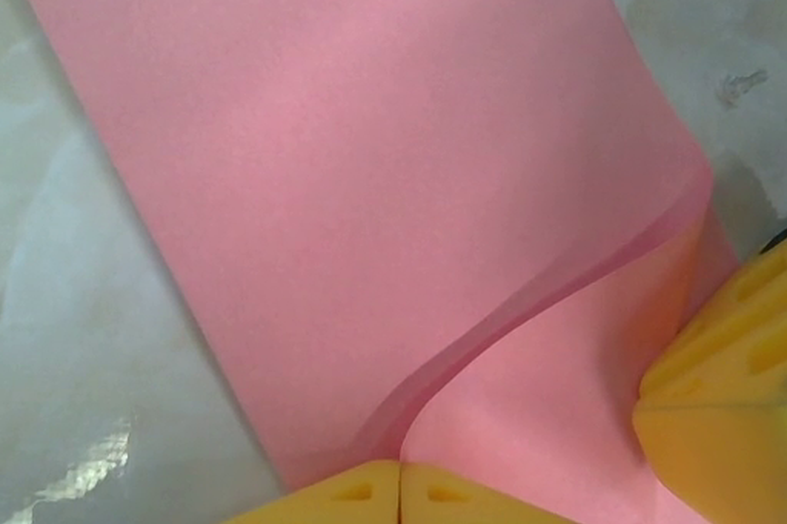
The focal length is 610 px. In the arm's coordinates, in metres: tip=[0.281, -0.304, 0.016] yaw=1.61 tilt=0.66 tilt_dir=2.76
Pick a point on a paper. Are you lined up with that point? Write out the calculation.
Paper: pixel (417, 182)
Spot straight below the gripper: (395, 487)
Error right in the picture ≈ 0.003 m
Error up in the picture ≈ 0.050 m
Picture right, in the arm's axes = (cos(yaw), sin(yaw)) = (cos(1.61), sin(1.61)) = (-0.039, 0.999)
Picture up, in the arm's axes = (-sin(yaw), cos(yaw)) = (-0.999, -0.039)
Move = error right × picture right + error up × picture up = 0.003 × (-0.039, 0.999) + 0.050 × (-0.999, -0.039) = (-0.050, 0.001) m
Goal = tip + move = (0.281, -0.304) + (-0.050, 0.001) = (0.231, -0.303) m
Distance to move = √((-0.050)² + 0.001²) = 0.050 m
Lined up (within 0.02 m)? 0.050 ≥ 0.02, so no
